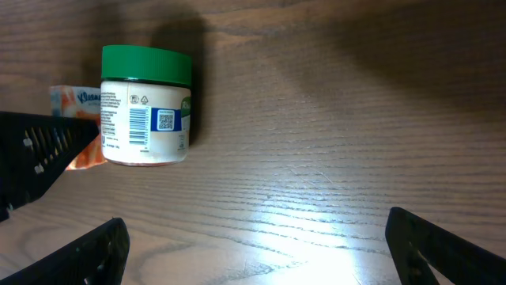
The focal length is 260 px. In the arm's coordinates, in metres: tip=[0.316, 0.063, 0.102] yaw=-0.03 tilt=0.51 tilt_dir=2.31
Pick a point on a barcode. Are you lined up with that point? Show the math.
Barcode: at (139, 114)
Where the gripper would land: (304, 176)
Gap right in the image: about -0.103 m
Gap up in the image: about 0.047 m
Image right, in the arm's axes = (cos(yaw), sin(yaw)) = (cos(-0.03), sin(-0.03)) = (1.000, -0.030)
Image up, in the arm's axes = (-sin(yaw), cos(yaw)) = (0.030, 1.000)
Move = gap right * image right + gap up * image up = -0.103 * (1.000, -0.030) + 0.047 * (0.030, 1.000) = (-0.102, 0.050) m
Goal = tip + move = (0.316, 0.063) + (-0.102, 0.050) = (0.214, 0.113) m
Length of the move = sqrt((-0.102)^2 + 0.050^2) = 0.114 m
Lined up (within 0.02 m)? 0.114 >= 0.02, so no
